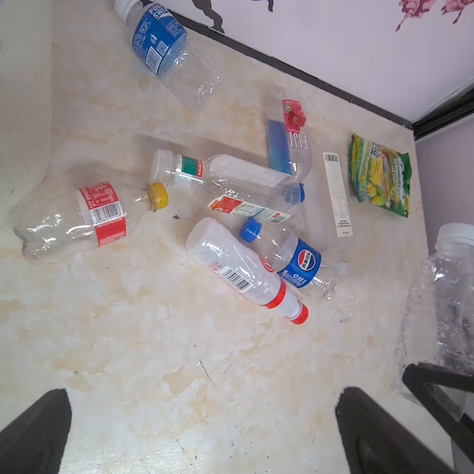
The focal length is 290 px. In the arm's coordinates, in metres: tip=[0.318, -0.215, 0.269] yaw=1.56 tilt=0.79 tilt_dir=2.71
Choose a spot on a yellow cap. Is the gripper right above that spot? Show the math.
Yellow cap: at (161, 196)
Where the gripper would land: (111, 344)
Gap right in the image ≈ 0.040 m
Gap up in the image ≈ 0.157 m
Image right, in the arm's axes = (cos(yaw), sin(yaw)) = (cos(1.56), sin(1.56)) = (0.011, 1.000)
Image up, in the arm's axes = (-sin(yaw), cos(yaw)) = (-1.000, 0.011)
Move = gap right × image right + gap up × image up = 0.040 × (0.011, 1.000) + 0.157 × (-1.000, 0.011) = (-0.157, 0.042) m
Goal = tip + move = (0.318, -0.215) + (-0.157, 0.042) = (0.161, -0.173) m
Length of the move = √((-0.157)² + 0.042²) = 0.163 m
Lined up (within 0.02 m)? 0.163 ≥ 0.02, so no
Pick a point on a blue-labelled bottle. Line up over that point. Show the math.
Blue-labelled bottle: at (309, 270)
Where the gripper would land: (111, 344)
Gap right in the image ≈ 0.251 m
Gap up in the image ≈ 0.086 m
Image right, in the arm's axes = (cos(yaw), sin(yaw)) = (cos(1.56), sin(1.56)) = (0.011, 1.000)
Image up, in the arm's axes = (-sin(yaw), cos(yaw)) = (-1.000, 0.011)
Move = gap right × image right + gap up × image up = 0.251 × (0.011, 1.000) + 0.086 × (-1.000, 0.011) = (-0.083, 0.252) m
Goal = tip + move = (0.318, -0.215) + (-0.083, 0.252) = (0.235, 0.037) m
Length of the move = √((-0.083)² + 0.252²) = 0.265 m
Lined up already (within 0.02 m)? 0.265 ≥ 0.02, so no
